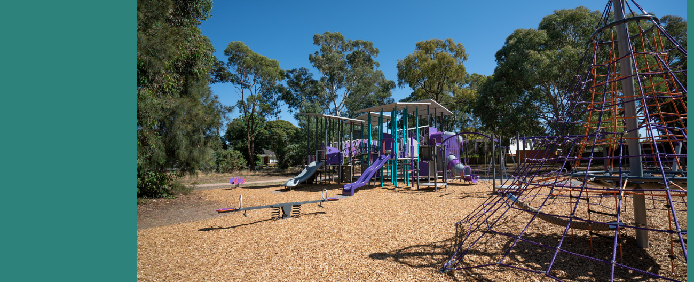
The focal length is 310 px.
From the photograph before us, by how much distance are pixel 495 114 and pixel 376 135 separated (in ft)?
44.4

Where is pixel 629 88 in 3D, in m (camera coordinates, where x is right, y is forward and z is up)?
(3.65, 4.04, 0.67)

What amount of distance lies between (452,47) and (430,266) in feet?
93.7

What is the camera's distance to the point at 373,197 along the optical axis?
409 inches

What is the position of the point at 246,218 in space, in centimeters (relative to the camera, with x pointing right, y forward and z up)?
(-244, 758, -188)

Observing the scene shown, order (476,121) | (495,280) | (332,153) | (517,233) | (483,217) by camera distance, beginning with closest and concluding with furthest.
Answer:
(495,280) < (517,233) < (483,217) < (332,153) < (476,121)

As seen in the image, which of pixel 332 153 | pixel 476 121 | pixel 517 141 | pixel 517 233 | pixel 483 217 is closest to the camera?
pixel 517 233

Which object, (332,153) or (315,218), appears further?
(332,153)

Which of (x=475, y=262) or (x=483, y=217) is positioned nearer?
(x=475, y=262)

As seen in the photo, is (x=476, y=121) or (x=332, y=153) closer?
(x=332, y=153)

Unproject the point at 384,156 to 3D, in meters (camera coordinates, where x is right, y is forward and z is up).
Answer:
(1.66, 13.81, -0.67)

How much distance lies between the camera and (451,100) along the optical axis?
3112 centimetres

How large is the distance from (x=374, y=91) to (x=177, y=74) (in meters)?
26.2

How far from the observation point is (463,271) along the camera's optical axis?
3877mm

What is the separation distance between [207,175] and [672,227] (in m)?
26.8

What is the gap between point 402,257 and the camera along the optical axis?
177 inches

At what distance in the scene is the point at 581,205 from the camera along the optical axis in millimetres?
6980

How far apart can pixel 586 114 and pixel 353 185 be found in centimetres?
1616

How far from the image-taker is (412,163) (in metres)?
13.0

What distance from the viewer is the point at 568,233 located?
16.2ft

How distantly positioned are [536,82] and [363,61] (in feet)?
66.4

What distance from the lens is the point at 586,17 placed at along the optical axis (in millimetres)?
19516

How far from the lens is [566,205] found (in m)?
7.03
